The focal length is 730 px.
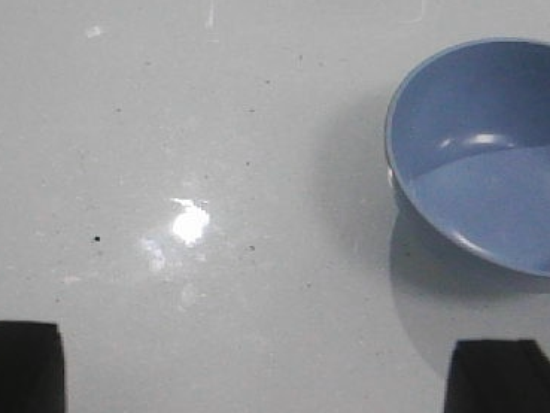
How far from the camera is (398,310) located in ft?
1.150

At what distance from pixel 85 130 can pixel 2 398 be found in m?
0.326

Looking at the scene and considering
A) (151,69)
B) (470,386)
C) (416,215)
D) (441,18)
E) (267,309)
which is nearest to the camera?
(470,386)

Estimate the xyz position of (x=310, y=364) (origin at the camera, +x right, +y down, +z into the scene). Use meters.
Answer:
(0.016, 0.072, 0.334)

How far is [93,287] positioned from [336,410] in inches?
5.07

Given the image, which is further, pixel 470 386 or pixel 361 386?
pixel 361 386

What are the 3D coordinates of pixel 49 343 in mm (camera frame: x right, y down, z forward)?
(-32, 19, 103)

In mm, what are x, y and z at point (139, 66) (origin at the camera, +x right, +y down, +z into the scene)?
(-79, -82, 428)

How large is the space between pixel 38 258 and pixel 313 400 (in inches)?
5.93

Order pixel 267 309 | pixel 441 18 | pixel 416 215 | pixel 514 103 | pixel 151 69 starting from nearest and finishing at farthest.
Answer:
pixel 416 215
pixel 267 309
pixel 514 103
pixel 151 69
pixel 441 18

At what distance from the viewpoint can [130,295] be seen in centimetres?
34.9

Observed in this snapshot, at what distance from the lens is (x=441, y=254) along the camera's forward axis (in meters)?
0.332

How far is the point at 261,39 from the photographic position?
44.3 centimetres

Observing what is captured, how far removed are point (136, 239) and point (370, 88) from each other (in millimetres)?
162

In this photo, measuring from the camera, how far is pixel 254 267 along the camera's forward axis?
0.359 meters

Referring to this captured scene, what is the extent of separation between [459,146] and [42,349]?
0.326 metres

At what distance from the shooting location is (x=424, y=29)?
45.2 centimetres

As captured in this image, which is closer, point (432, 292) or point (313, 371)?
point (313, 371)

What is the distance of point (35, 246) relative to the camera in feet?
1.189

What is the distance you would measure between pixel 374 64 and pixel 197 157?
12.3 cm

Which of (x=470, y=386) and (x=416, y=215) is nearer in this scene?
(x=470, y=386)

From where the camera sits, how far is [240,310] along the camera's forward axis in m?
0.347

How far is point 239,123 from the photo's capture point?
408mm
